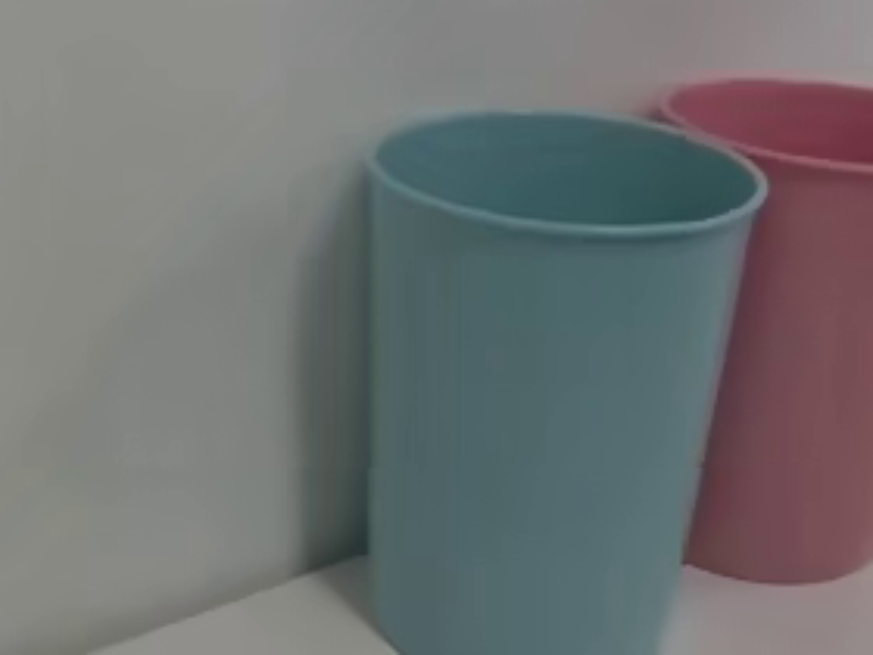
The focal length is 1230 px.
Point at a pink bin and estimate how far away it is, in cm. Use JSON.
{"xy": [865, 235], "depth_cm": 53.8}
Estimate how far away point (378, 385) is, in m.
0.519
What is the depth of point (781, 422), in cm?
58.9
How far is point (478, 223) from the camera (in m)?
0.440
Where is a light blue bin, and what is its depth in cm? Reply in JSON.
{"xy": [547, 347], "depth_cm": 46.1}
